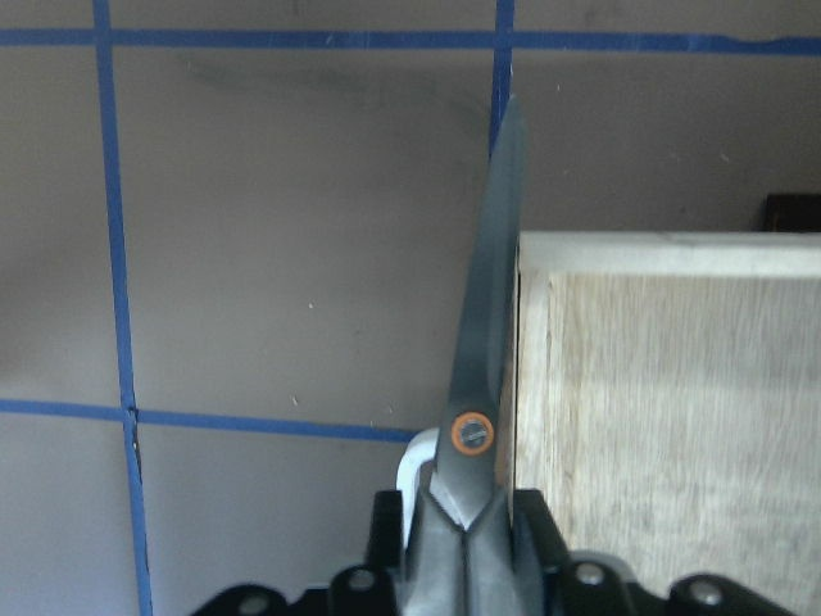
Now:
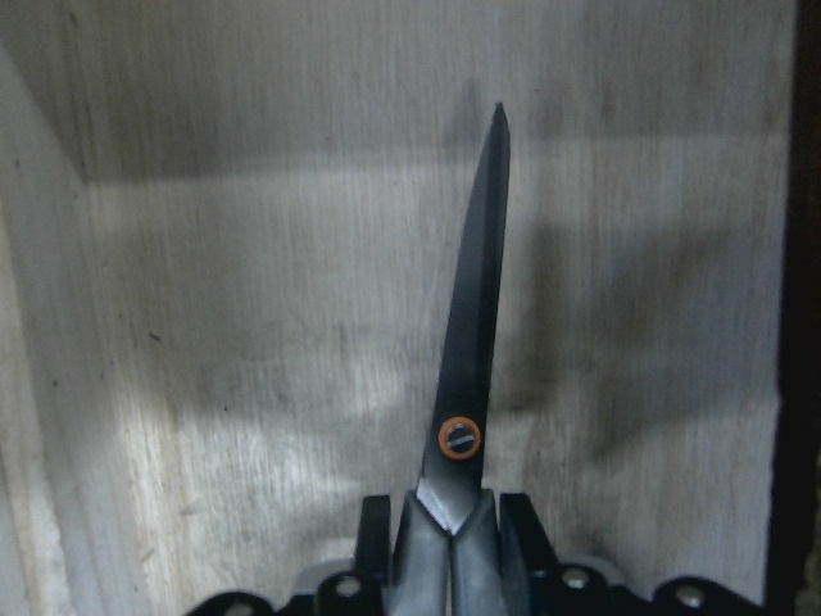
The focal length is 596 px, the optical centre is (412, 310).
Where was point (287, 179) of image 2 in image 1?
[675, 390]
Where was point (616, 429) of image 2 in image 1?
out of view
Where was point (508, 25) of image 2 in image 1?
out of view
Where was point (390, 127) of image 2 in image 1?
[752, 365]
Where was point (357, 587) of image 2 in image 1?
on the gripper
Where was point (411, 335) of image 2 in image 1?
[744, 496]
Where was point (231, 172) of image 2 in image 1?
[638, 383]
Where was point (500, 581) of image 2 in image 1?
moved
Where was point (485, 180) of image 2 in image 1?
moved
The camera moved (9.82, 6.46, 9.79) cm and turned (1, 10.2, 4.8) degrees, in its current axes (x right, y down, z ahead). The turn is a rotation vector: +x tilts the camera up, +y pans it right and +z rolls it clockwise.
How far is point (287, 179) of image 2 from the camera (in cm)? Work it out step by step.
Same point in image 1: (675, 390)
Lens distortion: small
Corrected for the turn = (675, 390) rotated by (-1, -10.2, -4.8) degrees = (563, 379)
Disparity in x = 563 - 287 = 276 px
Pixels from centre = 563 - 412 = 151 px
Depth = (focal length * move right - pixels from centre * move ahead) / disparity = (596 * 9.82 - 151 * 9.79) / 276 = (5852.72 - 1478.29) / 276 = 4374.43 / 276 = 15.8 cm
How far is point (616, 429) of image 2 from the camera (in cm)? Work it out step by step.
Same point in image 1: out of view, so can't triangulate
Depth ~ 17.4 cm
